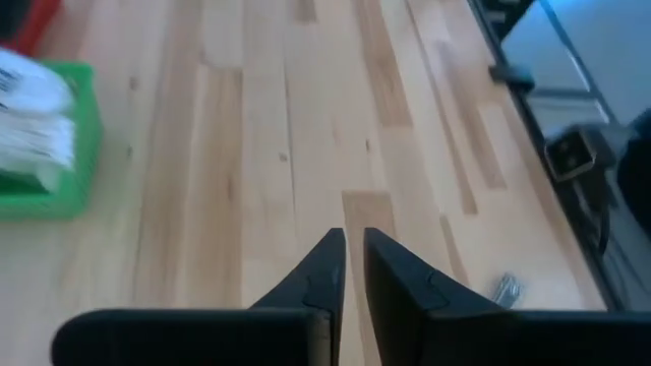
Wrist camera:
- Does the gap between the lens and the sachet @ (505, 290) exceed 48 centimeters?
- no
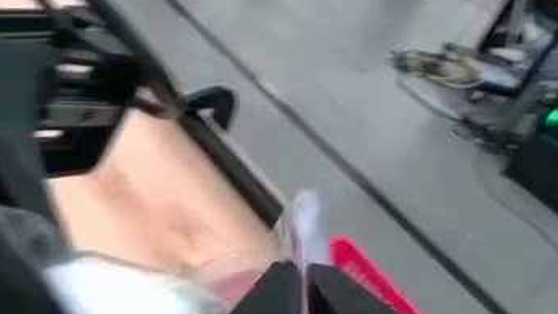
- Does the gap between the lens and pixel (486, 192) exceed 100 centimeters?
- yes
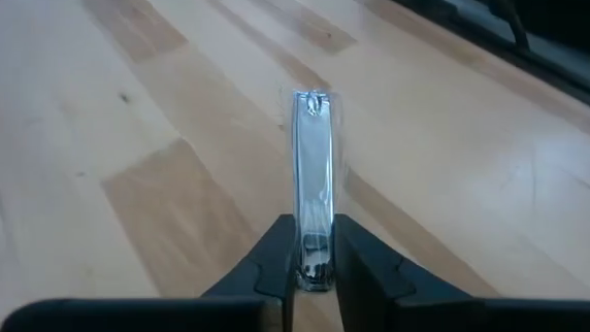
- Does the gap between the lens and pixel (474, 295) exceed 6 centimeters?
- yes
